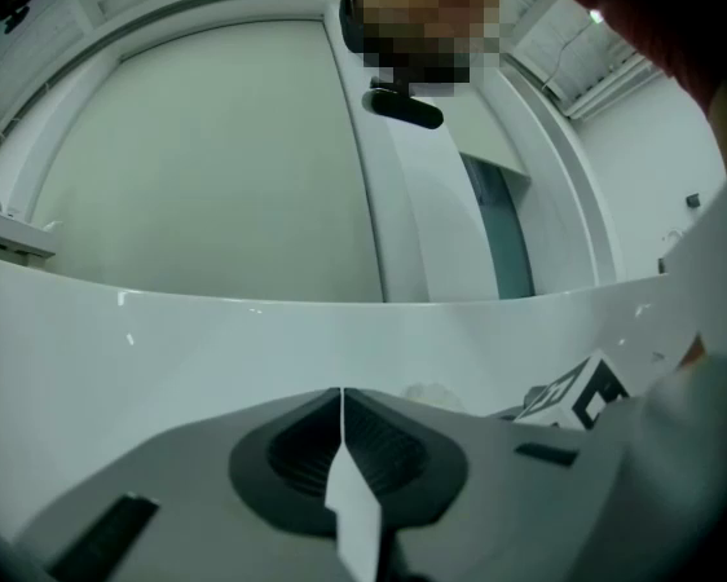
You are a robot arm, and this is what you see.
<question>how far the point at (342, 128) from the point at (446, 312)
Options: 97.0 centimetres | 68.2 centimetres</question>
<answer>68.2 centimetres</answer>
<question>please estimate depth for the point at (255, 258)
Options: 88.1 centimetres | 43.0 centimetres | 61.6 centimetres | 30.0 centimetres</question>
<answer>43.0 centimetres</answer>
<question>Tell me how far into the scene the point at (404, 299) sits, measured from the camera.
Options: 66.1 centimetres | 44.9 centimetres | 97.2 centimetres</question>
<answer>44.9 centimetres</answer>
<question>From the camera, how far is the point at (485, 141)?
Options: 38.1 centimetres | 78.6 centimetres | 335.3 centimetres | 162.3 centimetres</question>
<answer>78.6 centimetres</answer>
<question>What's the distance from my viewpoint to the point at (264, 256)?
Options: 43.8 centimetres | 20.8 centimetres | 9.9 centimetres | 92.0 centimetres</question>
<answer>43.8 centimetres</answer>
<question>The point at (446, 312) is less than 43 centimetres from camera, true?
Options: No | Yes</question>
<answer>Yes</answer>
